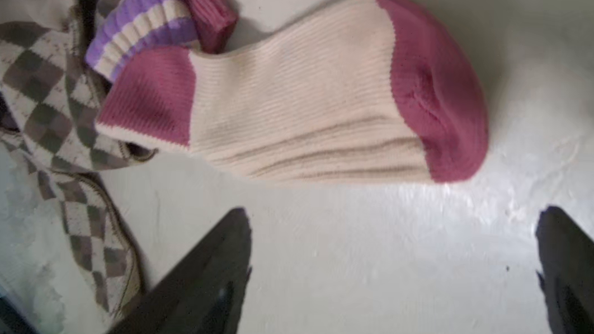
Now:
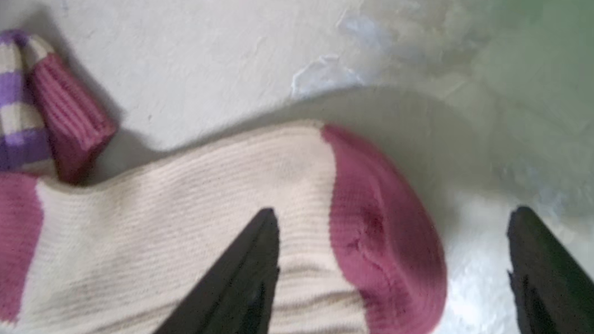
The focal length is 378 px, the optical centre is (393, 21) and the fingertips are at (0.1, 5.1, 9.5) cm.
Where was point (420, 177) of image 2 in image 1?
[472, 39]
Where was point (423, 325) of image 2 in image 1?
[472, 163]
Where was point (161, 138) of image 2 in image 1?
[268, 23]
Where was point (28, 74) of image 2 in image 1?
out of view
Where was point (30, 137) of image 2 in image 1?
[182, 23]
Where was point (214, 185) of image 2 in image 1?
[303, 51]
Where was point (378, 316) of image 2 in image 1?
[435, 157]
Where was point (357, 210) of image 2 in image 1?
[413, 67]
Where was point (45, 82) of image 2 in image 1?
out of view
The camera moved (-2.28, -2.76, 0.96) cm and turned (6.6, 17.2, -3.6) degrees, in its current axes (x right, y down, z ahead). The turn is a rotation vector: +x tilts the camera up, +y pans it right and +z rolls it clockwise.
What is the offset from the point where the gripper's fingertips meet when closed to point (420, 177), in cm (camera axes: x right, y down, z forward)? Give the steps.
Same point in image 1: (472, 39)
Lens distortion: small, but non-square pixels can throw off triangulation
Depth ~ 13.1 cm
Right of the camera ~ 0.9 cm
Down from the camera ~ 5.1 cm
Offset = (right, down, depth) - fingertips = (0.9, 5.1, 13.1) - (0.1, 5.1, 9.5) = (0.8, 0.0, 3.6) cm
Would the fingertips close on that exact spot? no
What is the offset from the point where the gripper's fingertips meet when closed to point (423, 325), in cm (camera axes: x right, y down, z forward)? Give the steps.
Same point in image 1: (472, 163)
Lens distortion: small
Without the rotation = (472, 163) rotated by (-6.6, -17.2, 3.6) degrees = (348, 214)
Disparity in y = 214 - 325 = -111 px
Pixels from centre = 214 - 21 = 193 px
Depth = (focal length * move down - pixels from centre * move ahead) / disparity = (378 * (-2.76) - 193 * 0.96) / (-111) = (-1043.28 - 185.28) / (-111) = -1228.56 / (-111) = 11.1 cm
Right of the camera ~ 0.9 cm
Down from the camera ~ 8.4 cm
Offset = (right, down, depth) - fingertips = (0.9, 8.4, 11.1) - (0.1, 5.1, 9.5) = (0.8, 3.3, 1.6) cm
Would the fingertips close on that exact spot? no
